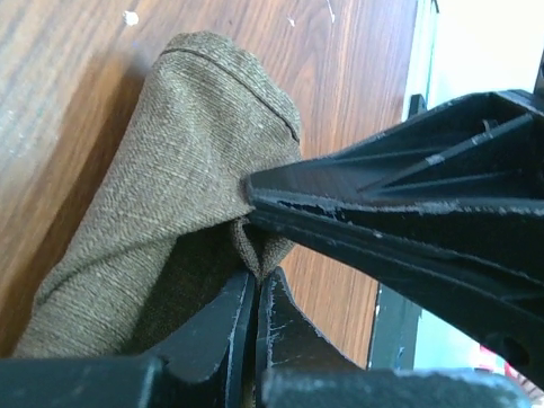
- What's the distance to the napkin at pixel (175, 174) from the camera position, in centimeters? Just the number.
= 12.2
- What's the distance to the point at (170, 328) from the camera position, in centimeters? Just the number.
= 13.1
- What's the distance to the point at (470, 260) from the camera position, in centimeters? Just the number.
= 9.7
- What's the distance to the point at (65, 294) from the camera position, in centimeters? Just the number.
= 10.8
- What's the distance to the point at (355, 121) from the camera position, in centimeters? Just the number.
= 33.2
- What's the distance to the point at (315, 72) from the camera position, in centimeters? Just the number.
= 27.5
